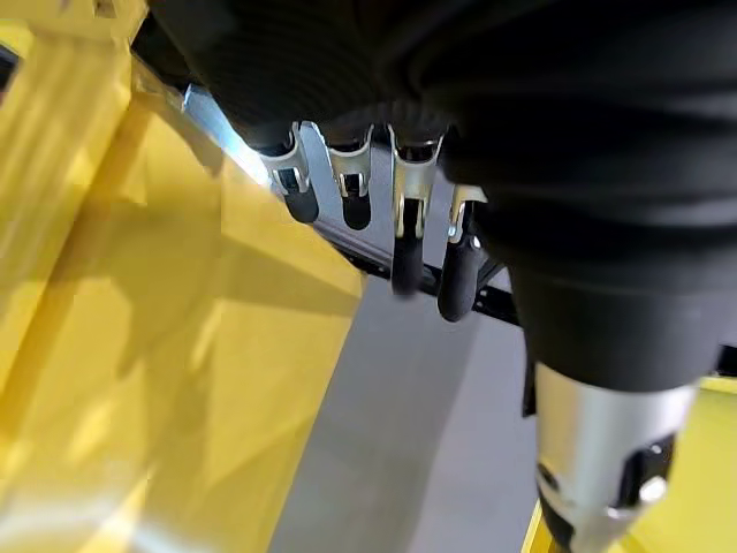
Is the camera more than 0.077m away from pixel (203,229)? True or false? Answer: True.
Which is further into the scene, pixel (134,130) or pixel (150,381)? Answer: Pixel (150,381).
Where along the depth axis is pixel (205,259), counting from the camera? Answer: Roughly 0.182m.
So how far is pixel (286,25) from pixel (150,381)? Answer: Roughly 0.161m.
